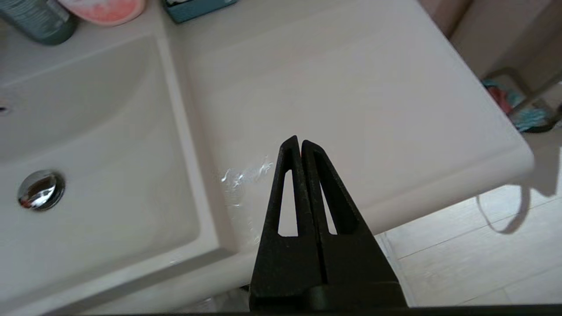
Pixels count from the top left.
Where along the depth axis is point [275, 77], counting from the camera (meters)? about 0.422 m
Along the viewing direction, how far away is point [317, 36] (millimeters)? about 440 mm
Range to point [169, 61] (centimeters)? about 37.0 cm
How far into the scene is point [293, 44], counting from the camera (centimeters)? about 44.0 cm
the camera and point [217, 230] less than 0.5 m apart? yes
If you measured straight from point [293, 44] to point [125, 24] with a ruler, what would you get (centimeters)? about 25.8 cm
